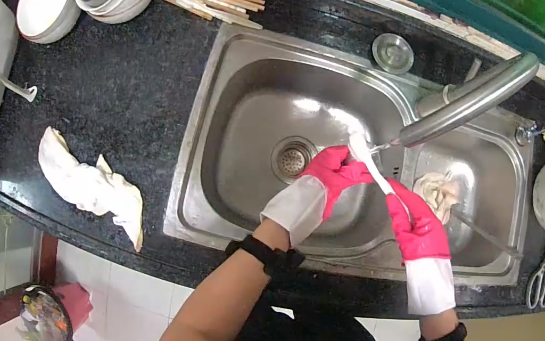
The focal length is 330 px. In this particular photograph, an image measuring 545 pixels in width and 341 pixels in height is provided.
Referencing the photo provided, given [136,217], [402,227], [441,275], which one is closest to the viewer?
[441,275]

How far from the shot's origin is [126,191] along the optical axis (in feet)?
1.621

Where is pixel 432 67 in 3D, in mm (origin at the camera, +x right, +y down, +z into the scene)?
(313, -202, 569)

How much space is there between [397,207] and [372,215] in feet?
0.837

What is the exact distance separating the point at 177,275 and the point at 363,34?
54.0 cm

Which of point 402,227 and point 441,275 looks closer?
point 441,275

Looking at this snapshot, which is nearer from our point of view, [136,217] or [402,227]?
[402,227]

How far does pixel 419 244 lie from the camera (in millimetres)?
387

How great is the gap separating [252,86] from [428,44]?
0.369 meters

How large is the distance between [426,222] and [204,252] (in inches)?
13.45

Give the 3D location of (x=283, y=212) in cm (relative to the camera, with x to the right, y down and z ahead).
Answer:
(1.3, 5.2, 40.6)

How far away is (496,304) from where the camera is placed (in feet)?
1.765

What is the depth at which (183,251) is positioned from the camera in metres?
0.512

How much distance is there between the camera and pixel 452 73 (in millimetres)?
567

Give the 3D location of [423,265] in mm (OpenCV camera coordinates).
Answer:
(189, 127, 378)

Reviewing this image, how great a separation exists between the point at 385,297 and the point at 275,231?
0.277 m

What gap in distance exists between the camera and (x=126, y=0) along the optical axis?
44.4 centimetres

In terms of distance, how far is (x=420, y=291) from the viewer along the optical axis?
14.70 inches

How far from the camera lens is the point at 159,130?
52.2 centimetres

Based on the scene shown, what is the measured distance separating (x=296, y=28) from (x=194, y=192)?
13.46 inches

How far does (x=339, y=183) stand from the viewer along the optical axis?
433 millimetres

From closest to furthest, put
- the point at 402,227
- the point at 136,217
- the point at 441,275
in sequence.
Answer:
the point at 441,275 → the point at 402,227 → the point at 136,217
